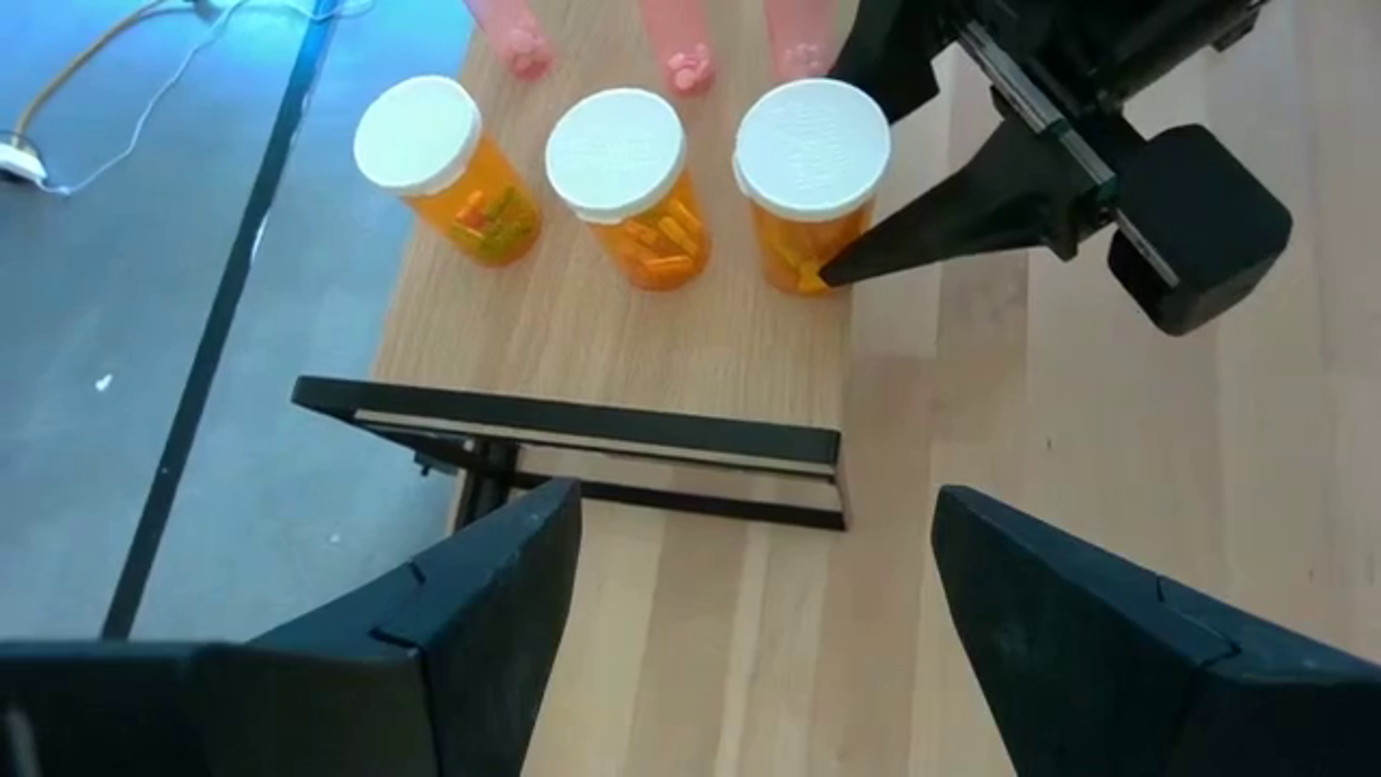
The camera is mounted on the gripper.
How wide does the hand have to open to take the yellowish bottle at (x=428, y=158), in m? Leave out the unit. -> 0.04
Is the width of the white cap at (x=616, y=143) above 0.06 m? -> no
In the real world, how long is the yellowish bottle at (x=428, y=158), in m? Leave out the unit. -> 0.08
